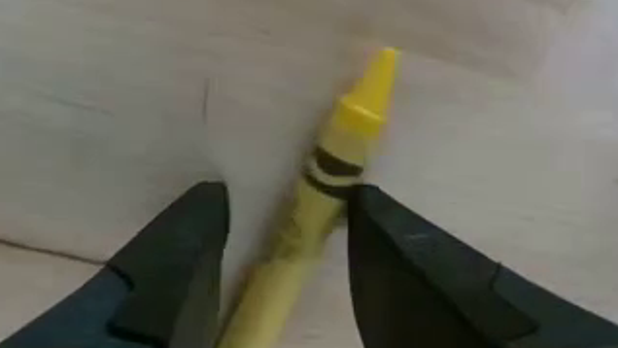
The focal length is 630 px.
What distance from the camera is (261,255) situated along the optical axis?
0.108m

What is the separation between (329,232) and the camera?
10.9 cm

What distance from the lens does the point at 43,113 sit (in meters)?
0.089

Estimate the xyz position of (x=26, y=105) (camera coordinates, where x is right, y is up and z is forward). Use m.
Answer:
(-0.041, 0.010, 0.088)

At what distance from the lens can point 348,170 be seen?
4.03 inches

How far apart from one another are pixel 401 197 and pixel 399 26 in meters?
0.030

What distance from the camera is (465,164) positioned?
0.353 feet

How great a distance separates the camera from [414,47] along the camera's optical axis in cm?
9.6

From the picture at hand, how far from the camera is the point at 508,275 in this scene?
0.258 ft

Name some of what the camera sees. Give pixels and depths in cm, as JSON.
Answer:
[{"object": "yellow crayon", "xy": [341, 137], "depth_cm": 9.9}]

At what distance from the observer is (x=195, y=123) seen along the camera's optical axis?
3.72 inches

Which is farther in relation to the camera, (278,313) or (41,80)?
(278,313)

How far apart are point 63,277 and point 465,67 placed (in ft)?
0.239

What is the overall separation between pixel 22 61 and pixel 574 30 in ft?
0.270

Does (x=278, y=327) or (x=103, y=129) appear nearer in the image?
(x=103, y=129)

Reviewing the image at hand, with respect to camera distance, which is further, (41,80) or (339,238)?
(339,238)

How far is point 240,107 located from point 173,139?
0.011m

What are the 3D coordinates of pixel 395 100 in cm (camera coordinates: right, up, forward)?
(1.3, 1.2, 9.9)
